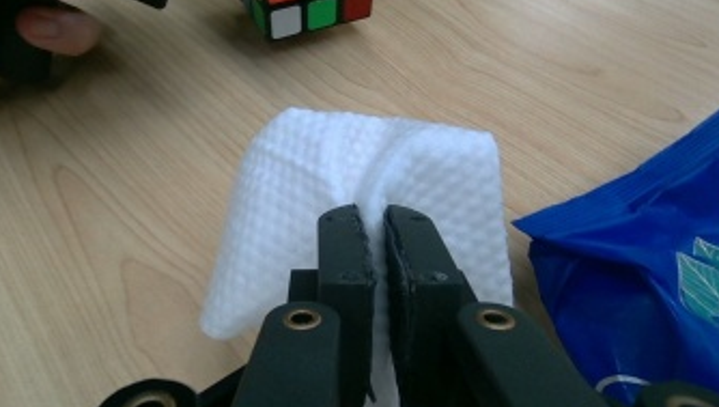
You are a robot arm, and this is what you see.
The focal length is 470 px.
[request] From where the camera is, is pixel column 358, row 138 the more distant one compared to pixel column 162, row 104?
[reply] Nope.
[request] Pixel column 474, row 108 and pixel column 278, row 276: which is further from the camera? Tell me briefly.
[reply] I think pixel column 474, row 108.
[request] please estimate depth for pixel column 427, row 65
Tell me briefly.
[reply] The camera is 9.2 in from pixel column 427, row 65.
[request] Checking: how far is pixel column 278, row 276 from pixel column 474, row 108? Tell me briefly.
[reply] Just about 5.6 in.
